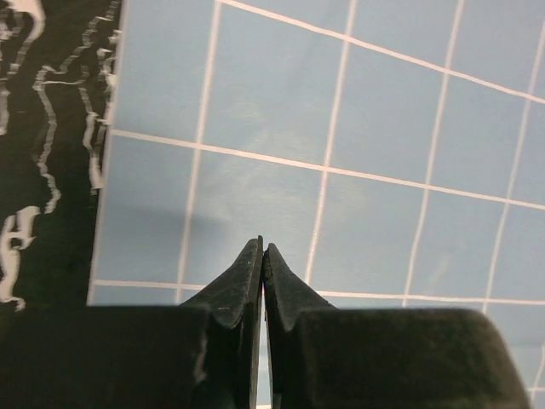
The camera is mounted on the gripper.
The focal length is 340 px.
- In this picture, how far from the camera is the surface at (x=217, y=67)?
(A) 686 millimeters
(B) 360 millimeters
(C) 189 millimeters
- C
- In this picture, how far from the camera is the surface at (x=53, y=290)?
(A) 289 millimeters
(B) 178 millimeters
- B
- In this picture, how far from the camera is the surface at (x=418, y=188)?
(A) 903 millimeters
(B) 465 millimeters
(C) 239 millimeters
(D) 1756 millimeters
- C
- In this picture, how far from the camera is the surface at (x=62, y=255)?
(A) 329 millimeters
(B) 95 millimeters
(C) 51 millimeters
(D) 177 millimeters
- D
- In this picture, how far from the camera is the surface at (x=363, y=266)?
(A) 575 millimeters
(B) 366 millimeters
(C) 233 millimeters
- C
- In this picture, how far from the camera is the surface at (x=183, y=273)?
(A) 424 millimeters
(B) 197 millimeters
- B
